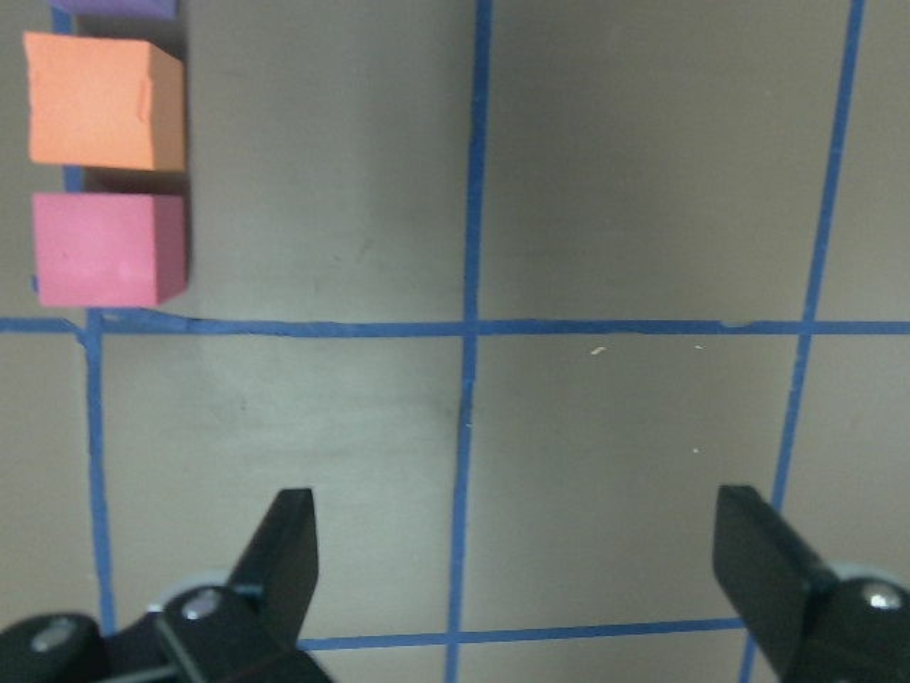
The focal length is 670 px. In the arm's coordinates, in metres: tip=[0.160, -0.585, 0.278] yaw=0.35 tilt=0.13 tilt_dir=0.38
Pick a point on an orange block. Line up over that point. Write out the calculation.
Orange block: at (105, 96)
Going straight down, the gripper lands at: (436, 312)
Error right in the picture ≈ -0.165 m
Error up in the picture ≈ 0.124 m
Picture right, in the arm's axes = (cos(yaw), sin(yaw)) = (cos(0.35), sin(0.35)) = (0.939, 0.343)
Picture up, in the arm's axes = (-sin(yaw), cos(yaw)) = (-0.343, 0.939)
Move = error right · picture right + error up · picture up = -0.165 · (0.939, 0.343) + 0.124 · (-0.343, 0.939) = (-0.197, 0.060) m
New position = tip + move = (0.160, -0.585) + (-0.197, 0.060) = (-0.037, -0.525) m
Distance to move = √((-0.197)² + 0.060²) = 0.206 m
Lined up before moving (within 0.02 m)? 0.206 ≥ 0.02, so no
